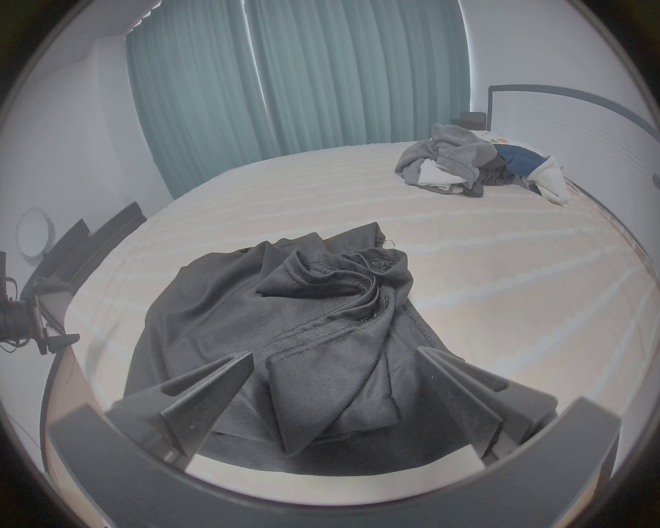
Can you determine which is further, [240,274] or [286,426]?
[240,274]

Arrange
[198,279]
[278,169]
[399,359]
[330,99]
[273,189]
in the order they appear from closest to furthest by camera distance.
[399,359]
[198,279]
[273,189]
[278,169]
[330,99]

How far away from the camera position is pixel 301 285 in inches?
5.58

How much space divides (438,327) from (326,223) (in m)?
0.213

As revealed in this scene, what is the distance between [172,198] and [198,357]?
2.711 metres

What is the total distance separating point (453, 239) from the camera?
0.685 ft

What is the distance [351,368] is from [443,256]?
6.53 inches

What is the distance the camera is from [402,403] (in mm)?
87

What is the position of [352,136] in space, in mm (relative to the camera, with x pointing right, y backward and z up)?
(187, -1276, 1056)

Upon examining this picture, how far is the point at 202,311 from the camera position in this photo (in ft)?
0.479

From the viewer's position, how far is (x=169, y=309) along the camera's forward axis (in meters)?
0.141

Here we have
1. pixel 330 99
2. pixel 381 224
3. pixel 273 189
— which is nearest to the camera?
pixel 381 224

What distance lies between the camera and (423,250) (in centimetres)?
20.2

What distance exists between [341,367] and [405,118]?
1710 mm

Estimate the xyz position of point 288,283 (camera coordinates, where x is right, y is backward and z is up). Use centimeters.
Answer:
(-3.3, -14.2, -1.6)

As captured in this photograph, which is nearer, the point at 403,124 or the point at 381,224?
the point at 381,224

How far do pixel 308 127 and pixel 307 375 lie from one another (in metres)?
1.680

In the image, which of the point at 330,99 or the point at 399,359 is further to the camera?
the point at 330,99

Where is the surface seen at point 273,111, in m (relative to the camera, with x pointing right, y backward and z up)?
(-0.470, -1.171, 1.278)

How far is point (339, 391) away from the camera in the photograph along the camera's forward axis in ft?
0.304

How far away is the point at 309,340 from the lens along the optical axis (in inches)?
4.51

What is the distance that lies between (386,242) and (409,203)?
13.1 cm

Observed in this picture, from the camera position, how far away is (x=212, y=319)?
0.140m
